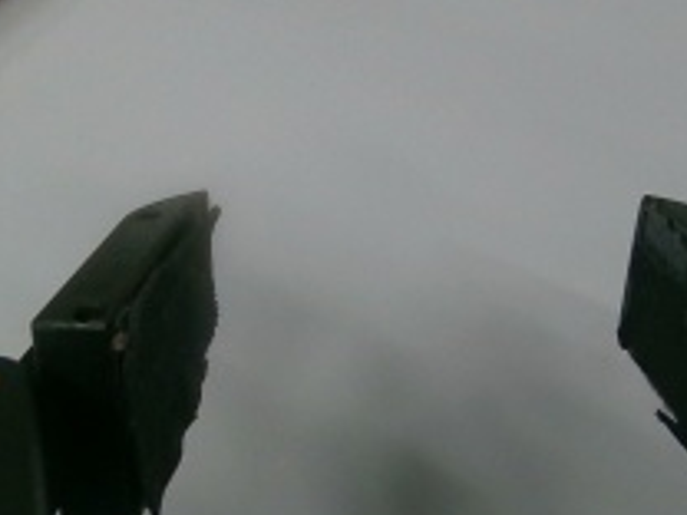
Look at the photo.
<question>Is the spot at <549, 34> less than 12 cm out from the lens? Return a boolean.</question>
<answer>False</answer>
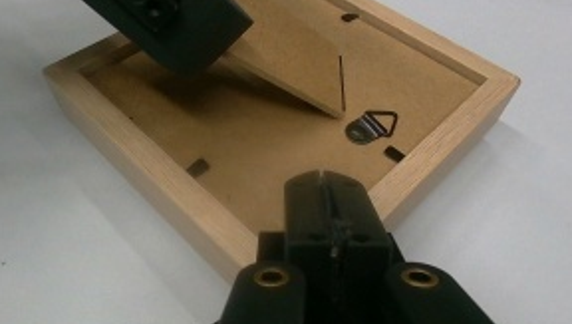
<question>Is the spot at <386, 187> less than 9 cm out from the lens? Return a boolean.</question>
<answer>False</answer>
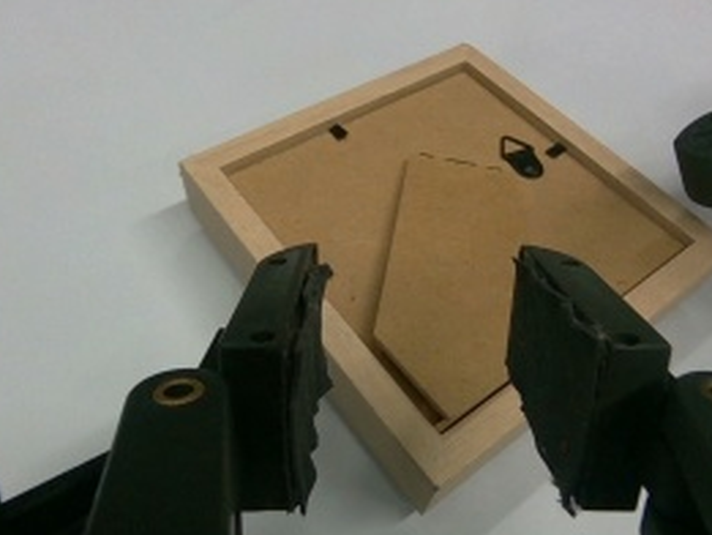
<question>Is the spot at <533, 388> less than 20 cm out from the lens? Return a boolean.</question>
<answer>True</answer>
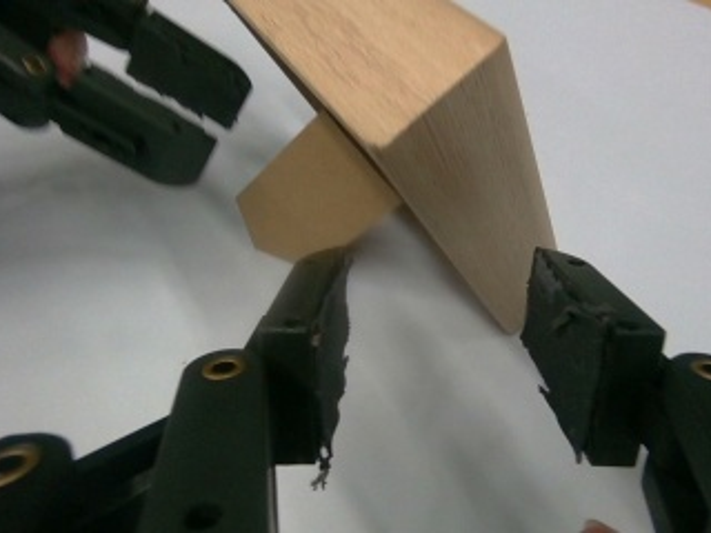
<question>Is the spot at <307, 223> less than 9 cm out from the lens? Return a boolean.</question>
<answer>False</answer>
